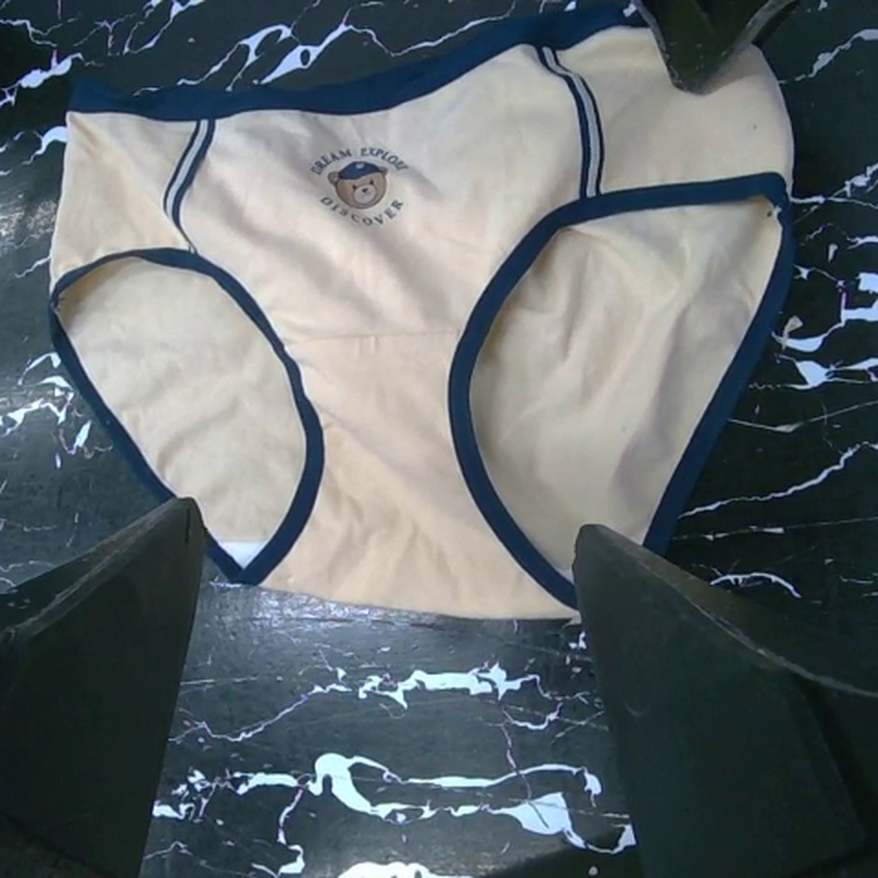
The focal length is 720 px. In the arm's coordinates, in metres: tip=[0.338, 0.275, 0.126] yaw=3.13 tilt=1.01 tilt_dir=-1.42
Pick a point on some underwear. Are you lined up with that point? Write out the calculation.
Underwear: at (431, 316)
Where the gripper would land if lowered straight down: (462, 536)
Gap right in the picture ≈ -0.008 m
Gap up in the picture ≈ 0.077 m
Picture right, in the arm's axes = (cos(yaw), sin(yaw)) = (cos(3.13), sin(3.13)) = (-1.000, 0.012)
Picture up, in the arm's axes = (-sin(yaw), cos(yaw)) = (-0.012, -1.000)
Move = gap right * picture right + gap up * picture up = -0.008 * (-1.000, 0.012) + 0.077 * (-0.012, -1.000) = (0.007, -0.077) m
Target = tip + move = (0.338, 0.275) + (0.007, -0.077) = (0.345, 0.198) m
Distance to move = sqrt(0.007^2 + (-0.077)^2) = 0.077 m
Lined up (within 0.02 m)? 0.077 >= 0.02, so no
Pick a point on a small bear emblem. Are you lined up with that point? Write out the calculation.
Small bear emblem: at (358, 184)
Where the gripper would land if lowered straight down: (462, 536)
Gap right in the picture ≈ -0.037 m
Gap up in the picture ≈ 0.134 m
Picture right, in the arm's axes = (cos(yaw), sin(yaw)) = (cos(3.13), sin(3.13)) = (-1.000, 0.012)
Picture up, in the arm's axes = (-sin(yaw), cos(yaw)) = (-0.012, -1.000)
Move = gap right * picture right + gap up * picture up = -0.037 * (-1.000, 0.012) + 0.134 * (-0.012, -1.000) = (0.035, -0.134) m
Target = tip + move = (0.338, 0.275) + (0.035, -0.134) = (0.373, 0.141) m
Distance to move = sqrt(0.035^2 + (-0.134)^2) = 0.138 m
Lined up (within 0.02 m)? 0.138 >= 0.02, so no
